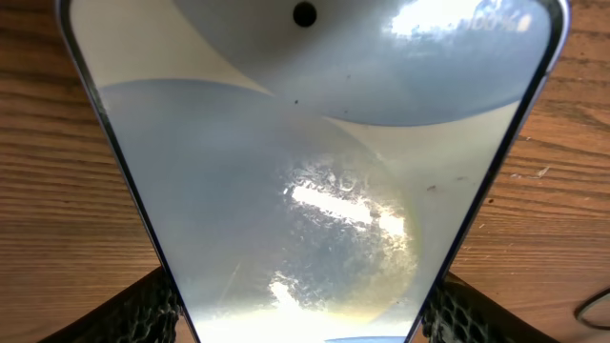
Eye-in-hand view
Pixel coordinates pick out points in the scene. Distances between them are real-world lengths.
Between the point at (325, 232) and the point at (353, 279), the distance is 0.018 m.
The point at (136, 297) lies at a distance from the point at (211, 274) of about 0.017 m.
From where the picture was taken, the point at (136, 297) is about 0.073 m away.
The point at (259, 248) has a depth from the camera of 0.075 m.
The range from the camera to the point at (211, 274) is 0.080 m.
